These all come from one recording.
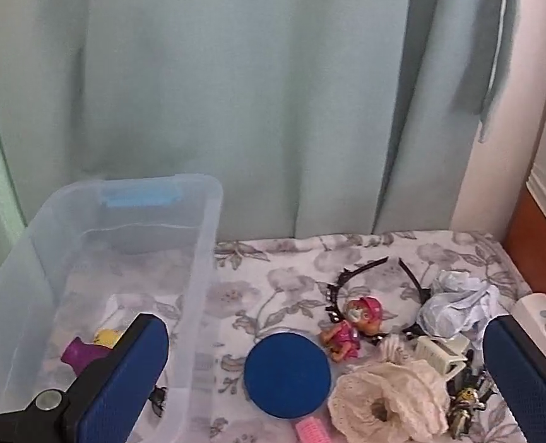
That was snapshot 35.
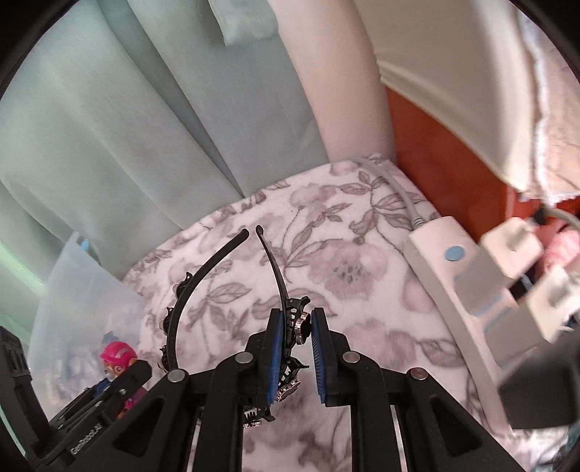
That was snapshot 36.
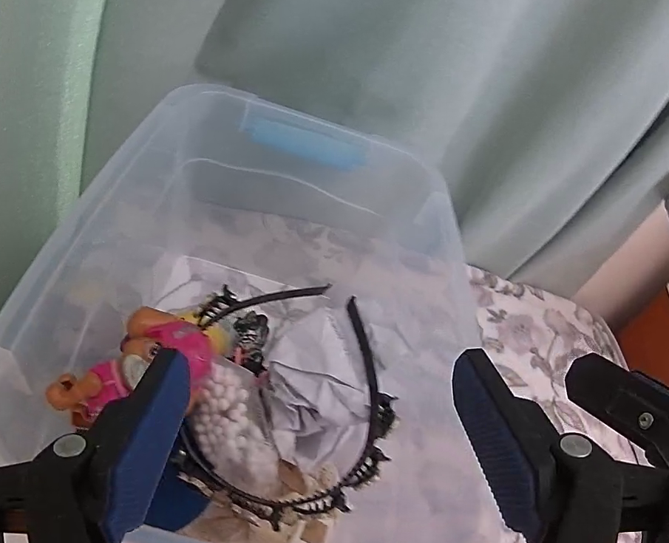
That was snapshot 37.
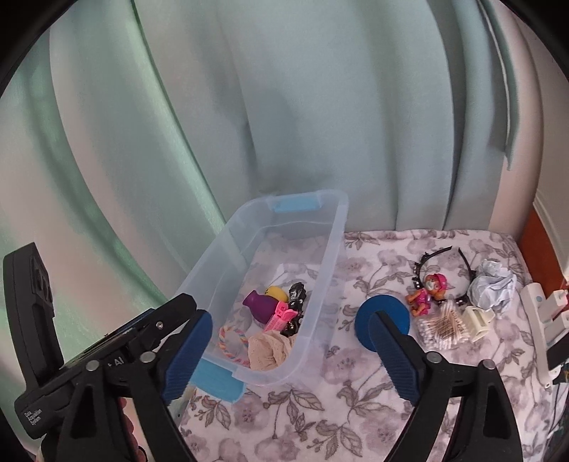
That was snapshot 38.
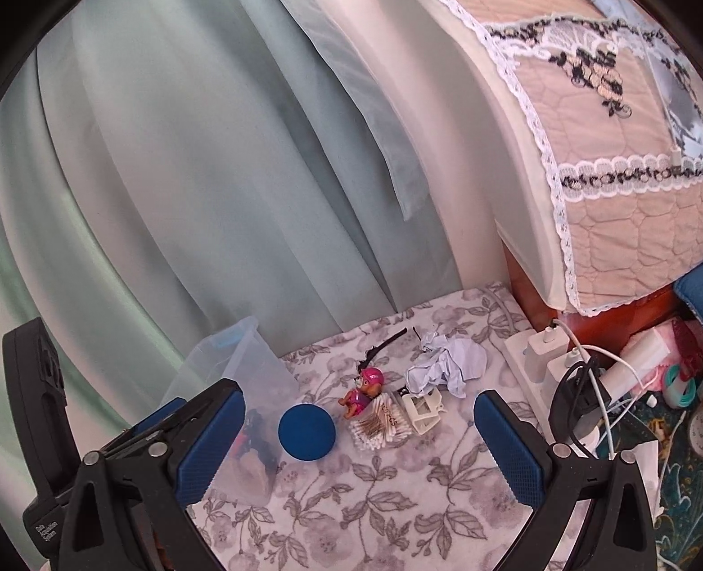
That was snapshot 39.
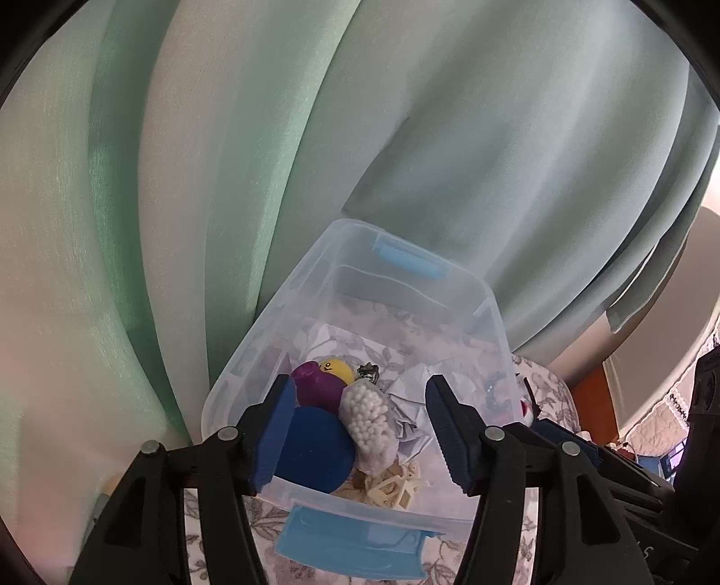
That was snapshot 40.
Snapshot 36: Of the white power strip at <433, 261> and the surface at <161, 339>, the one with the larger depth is the surface at <161, 339>.
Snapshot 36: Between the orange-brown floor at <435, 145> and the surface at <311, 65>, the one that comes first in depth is the orange-brown floor at <435, 145>.
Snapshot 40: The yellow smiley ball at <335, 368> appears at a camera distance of 30.9 cm.
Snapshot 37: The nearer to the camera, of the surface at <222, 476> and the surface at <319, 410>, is the surface at <222, 476>.
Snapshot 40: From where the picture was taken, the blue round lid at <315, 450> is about 19.1 cm away.
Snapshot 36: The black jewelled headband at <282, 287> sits 14.4 cm from the camera.
